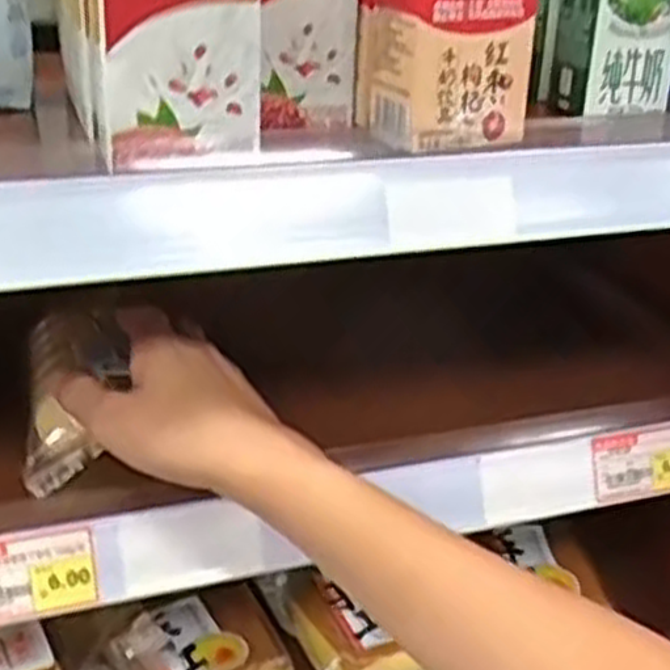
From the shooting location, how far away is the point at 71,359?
20.27 inches

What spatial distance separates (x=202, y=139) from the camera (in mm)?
419

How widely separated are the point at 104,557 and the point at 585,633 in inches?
9.14

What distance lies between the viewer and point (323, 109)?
1.598 feet

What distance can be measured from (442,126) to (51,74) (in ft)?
0.69

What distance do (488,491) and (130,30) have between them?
0.30 m

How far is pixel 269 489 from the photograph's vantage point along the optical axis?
419 millimetres

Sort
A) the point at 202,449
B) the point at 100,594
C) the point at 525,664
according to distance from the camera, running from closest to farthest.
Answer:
the point at 525,664 → the point at 202,449 → the point at 100,594

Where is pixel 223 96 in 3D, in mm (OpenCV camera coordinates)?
(-46, -99, 413)

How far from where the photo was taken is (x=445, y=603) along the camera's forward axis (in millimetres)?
392

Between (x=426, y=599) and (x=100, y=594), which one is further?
(x=100, y=594)

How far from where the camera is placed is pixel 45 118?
52.5cm

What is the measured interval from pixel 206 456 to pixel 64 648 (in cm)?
27.0

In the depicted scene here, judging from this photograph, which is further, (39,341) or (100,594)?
(39,341)

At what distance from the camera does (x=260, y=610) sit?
2.155ft

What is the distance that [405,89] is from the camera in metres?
0.45

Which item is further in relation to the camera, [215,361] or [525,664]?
[215,361]

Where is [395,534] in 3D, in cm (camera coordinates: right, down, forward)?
(2.5, 8.1, 40.1)

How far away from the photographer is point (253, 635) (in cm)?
63.2

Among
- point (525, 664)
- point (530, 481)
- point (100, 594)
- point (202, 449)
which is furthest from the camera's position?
point (530, 481)

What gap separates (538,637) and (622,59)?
30.6 centimetres

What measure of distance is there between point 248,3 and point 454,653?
27.5cm

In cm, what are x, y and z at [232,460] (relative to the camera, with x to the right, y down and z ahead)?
(-4.4, 5.4, 42.2)
